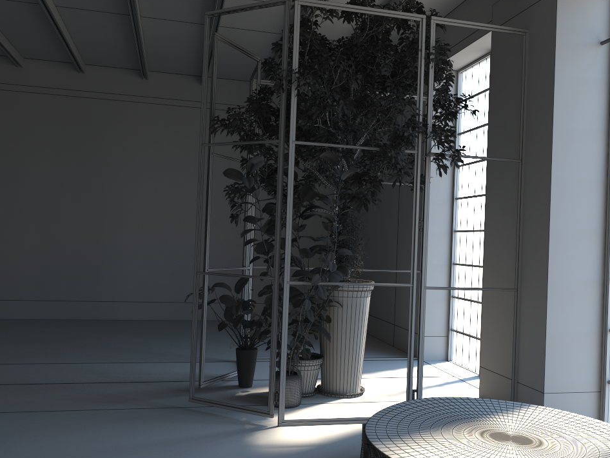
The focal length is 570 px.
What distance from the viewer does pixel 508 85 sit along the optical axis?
209 inches

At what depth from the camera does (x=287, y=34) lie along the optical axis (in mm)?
4575

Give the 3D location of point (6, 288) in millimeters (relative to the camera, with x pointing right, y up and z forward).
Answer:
(-4906, -971, 9427)

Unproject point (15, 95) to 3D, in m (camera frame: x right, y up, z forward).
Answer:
(-4.79, 2.20, 9.49)

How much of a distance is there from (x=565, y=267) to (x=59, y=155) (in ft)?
26.7

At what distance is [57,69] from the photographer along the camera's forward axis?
31.7ft

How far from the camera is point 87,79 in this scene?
976cm

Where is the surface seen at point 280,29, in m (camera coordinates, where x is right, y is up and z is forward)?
(-0.34, 2.70, 7.77)

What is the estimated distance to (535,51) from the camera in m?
4.93

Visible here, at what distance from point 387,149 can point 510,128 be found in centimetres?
139

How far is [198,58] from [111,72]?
5.77 ft

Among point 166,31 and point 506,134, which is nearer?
point 506,134

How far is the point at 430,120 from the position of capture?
15.8 feet

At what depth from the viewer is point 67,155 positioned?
9669 mm

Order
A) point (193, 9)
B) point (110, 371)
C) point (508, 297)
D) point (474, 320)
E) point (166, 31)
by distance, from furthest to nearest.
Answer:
point (166, 31) > point (193, 9) > point (474, 320) > point (110, 371) > point (508, 297)

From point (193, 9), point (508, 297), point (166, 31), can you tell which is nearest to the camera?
point (508, 297)

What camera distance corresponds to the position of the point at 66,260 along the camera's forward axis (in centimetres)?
964

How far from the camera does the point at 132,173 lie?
9.90 m

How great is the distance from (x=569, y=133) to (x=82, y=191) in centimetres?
778

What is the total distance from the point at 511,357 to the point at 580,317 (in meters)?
0.71

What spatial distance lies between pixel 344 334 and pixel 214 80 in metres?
2.69

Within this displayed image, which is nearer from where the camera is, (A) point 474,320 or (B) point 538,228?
(B) point 538,228

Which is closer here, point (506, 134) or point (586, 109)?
point (586, 109)
